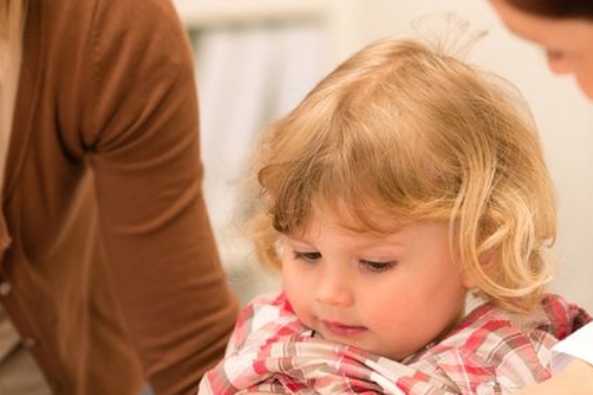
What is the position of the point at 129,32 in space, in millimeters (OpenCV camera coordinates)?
(-183, -182, 1840)

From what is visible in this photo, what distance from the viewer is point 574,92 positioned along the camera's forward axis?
3.53m

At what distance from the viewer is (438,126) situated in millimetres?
1521

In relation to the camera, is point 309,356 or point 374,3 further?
point 374,3

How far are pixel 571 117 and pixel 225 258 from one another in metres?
0.82

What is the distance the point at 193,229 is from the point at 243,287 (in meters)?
1.85

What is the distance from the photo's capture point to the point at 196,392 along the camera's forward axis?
6.30 ft

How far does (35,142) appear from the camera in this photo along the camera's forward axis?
1867mm

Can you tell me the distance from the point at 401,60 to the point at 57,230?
1.89 ft

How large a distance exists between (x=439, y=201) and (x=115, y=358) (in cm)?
76

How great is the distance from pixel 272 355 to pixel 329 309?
0.07 metres

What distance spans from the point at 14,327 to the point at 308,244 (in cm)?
59

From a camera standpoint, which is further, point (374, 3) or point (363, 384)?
point (374, 3)

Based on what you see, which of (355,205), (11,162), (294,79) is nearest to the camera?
(355,205)

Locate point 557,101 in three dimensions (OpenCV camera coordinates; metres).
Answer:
(0.57, -0.21, 3.58)

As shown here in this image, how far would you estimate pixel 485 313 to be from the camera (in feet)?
5.12

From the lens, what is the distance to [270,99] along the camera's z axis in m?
3.58

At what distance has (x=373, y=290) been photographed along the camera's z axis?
4.99 ft

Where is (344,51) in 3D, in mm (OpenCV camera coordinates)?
(109, -331, 3741)

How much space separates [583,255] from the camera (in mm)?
3551

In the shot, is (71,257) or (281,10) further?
(281,10)

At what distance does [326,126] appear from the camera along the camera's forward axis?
1.54 meters

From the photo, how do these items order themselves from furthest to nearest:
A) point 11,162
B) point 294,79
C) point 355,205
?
1. point 294,79
2. point 11,162
3. point 355,205
